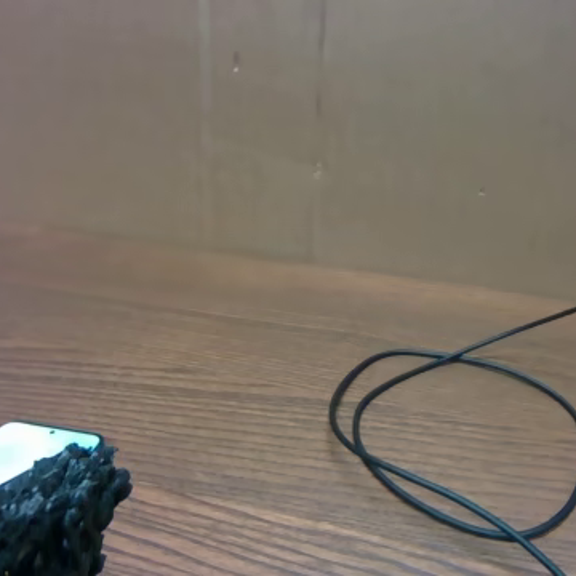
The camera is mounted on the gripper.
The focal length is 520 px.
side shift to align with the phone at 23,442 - 22.1 centimetres left
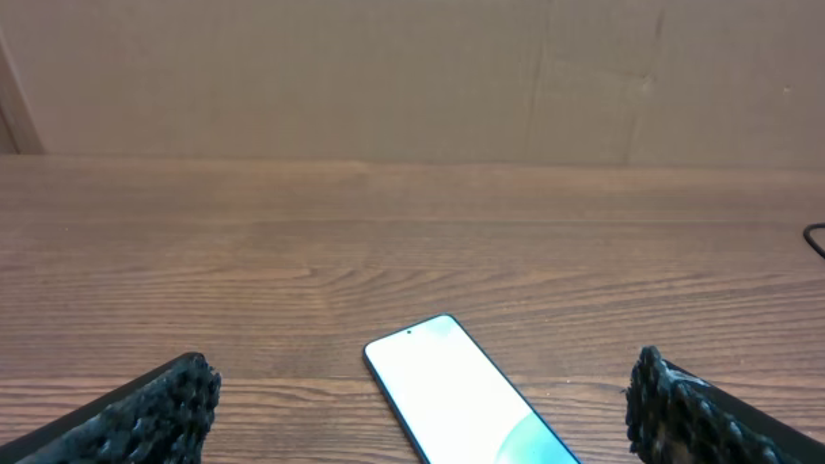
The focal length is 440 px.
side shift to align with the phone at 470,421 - 2.6 centimetres right
